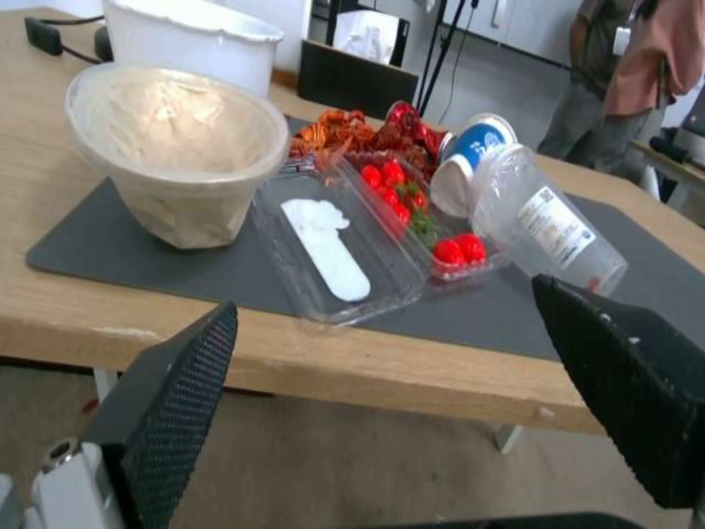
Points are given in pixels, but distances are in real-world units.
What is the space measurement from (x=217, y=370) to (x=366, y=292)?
17.6 cm

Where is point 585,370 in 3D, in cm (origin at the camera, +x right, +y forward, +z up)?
(6.0, 9.2, -2.0)

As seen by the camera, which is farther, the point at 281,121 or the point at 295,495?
the point at 295,495

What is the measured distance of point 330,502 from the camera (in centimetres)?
94.0

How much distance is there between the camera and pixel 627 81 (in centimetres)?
166.7

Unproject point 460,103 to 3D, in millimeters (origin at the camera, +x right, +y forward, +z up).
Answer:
(877, 2933, 1028)

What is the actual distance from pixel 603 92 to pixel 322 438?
2.249 metres

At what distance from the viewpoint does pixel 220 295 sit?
234 millimetres

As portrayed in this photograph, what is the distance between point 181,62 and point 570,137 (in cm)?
250.1

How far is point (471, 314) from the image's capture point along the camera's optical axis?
0.957ft

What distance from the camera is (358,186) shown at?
14.45 inches

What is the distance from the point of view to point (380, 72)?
667 millimetres

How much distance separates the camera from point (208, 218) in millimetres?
233

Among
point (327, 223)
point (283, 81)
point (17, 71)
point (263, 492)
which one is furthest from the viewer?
point (263, 492)

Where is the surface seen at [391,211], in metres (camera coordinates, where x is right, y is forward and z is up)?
(0.035, 0.338, 0.042)

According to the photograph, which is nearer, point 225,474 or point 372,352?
point 372,352

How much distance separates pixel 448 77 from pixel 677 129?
165.5 cm

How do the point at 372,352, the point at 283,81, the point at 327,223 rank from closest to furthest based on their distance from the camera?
the point at 372,352, the point at 327,223, the point at 283,81

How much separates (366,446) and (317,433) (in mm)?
153

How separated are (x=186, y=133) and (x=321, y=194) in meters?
0.133

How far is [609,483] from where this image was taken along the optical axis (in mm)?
1212

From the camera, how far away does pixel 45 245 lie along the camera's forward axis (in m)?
0.225

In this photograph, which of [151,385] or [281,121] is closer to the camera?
[151,385]
